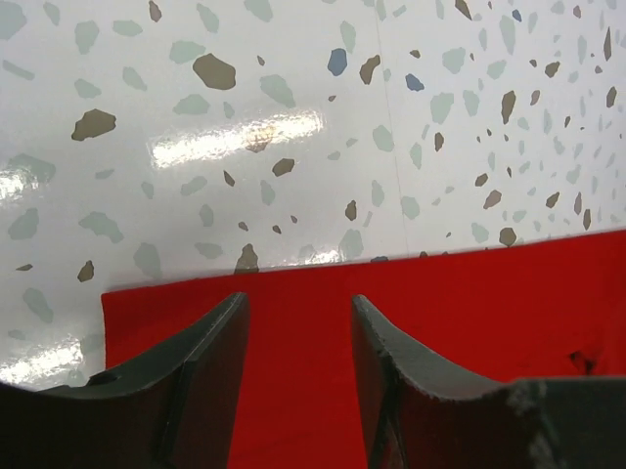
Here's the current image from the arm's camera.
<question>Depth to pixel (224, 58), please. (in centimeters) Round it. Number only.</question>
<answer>19</answer>
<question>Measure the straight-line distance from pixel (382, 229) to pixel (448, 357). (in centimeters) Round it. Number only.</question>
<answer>12</answer>
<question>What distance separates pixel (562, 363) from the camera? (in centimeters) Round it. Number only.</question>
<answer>37</answer>
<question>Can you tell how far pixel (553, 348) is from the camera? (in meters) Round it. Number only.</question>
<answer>0.36</answer>
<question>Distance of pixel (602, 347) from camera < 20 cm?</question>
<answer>Nope.</answer>
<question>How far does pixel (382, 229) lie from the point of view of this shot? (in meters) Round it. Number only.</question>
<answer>0.25</answer>
